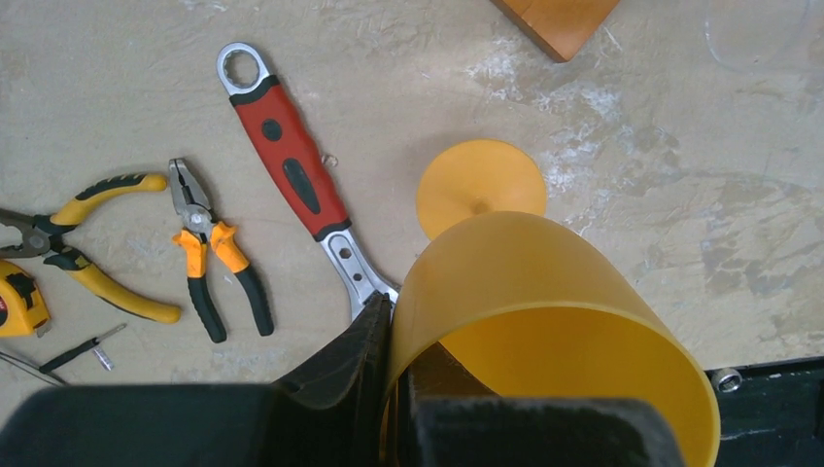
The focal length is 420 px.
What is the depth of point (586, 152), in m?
0.294
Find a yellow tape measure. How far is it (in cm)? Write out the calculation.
Location: (24, 313)
Edge pixels: (24, 271), (24, 335)
Apparent size = 335 - 271 = 64 px
Actual size ≈ 4.6 cm
Depth = focal length × actual size / apparent size = 420 × 4.6 / 64 = 30.2 cm
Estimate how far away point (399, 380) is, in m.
0.085
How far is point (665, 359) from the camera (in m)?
0.101
